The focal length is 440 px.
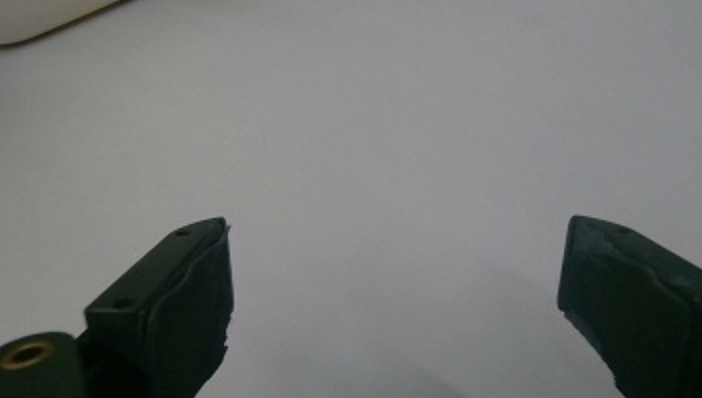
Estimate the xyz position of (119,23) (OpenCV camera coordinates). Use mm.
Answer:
(-173, -132, 330)

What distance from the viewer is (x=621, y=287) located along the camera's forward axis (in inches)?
2.98

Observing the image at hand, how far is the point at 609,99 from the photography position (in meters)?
0.22

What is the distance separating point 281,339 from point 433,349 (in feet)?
0.16

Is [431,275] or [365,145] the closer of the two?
[431,275]

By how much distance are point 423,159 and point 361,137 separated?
0.110ft

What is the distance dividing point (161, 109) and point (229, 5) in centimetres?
13.6

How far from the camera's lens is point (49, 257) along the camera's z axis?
0.18m

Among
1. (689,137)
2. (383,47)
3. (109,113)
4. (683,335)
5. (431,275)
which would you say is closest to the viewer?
(683,335)

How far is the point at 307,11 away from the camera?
1.046ft

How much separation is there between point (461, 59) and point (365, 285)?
16.4 centimetres

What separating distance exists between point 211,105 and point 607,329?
0.22 meters

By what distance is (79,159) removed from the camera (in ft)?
0.72

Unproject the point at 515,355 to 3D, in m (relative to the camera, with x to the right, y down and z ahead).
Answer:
(0.051, 0.049, 0.133)

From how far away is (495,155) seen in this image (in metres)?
0.20

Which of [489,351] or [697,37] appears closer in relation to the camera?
[489,351]

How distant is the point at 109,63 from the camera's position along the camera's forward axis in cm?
28.9

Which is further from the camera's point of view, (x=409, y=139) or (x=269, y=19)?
(x=269, y=19)

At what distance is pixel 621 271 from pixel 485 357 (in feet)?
0.22

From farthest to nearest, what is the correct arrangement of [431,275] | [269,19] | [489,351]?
[269,19] > [431,275] > [489,351]

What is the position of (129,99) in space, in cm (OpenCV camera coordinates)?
(-12.9, -5.8, 25.6)

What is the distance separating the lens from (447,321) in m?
0.14

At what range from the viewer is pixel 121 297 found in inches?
2.55
